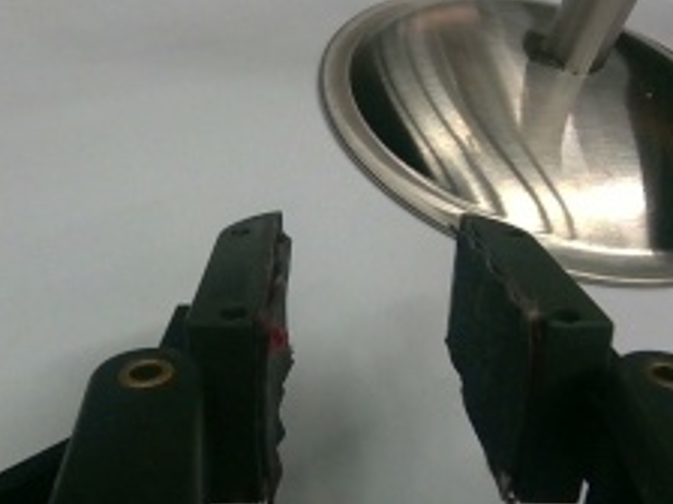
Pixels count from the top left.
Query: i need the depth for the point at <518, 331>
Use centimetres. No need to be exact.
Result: Approx. 8 cm.
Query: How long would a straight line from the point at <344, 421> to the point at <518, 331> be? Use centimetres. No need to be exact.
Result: Approx. 6 cm.
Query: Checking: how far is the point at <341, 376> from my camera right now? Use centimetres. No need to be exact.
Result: Approx. 14 cm.
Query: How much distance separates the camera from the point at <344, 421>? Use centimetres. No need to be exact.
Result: Approx. 13 cm.
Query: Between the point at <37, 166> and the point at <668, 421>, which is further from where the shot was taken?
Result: The point at <37, 166>.
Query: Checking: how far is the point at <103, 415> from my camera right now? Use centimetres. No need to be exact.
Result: Approx. 6 cm.
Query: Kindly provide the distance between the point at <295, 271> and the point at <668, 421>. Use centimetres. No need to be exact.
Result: Approx. 10 cm.
